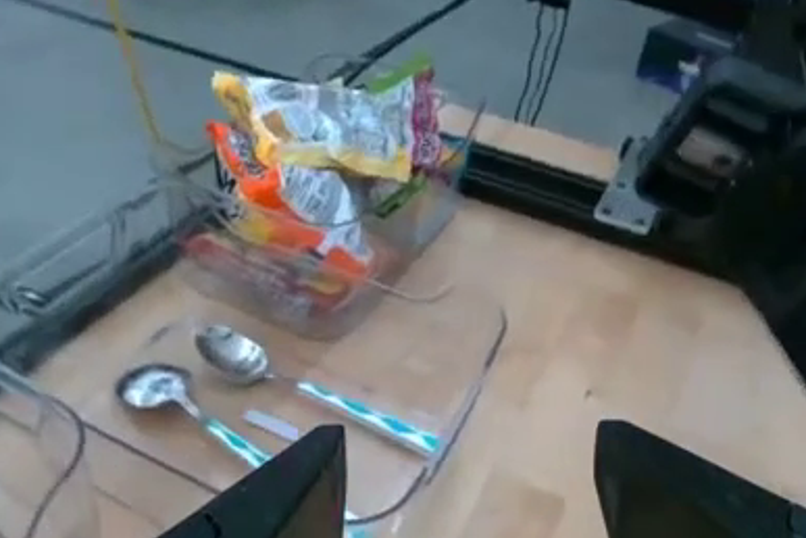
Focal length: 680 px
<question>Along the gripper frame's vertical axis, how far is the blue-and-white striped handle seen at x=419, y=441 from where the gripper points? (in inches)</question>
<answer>6.3 inches down</answer>
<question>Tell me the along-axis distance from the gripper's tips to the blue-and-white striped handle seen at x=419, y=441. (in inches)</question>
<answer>11.0 inches</answer>
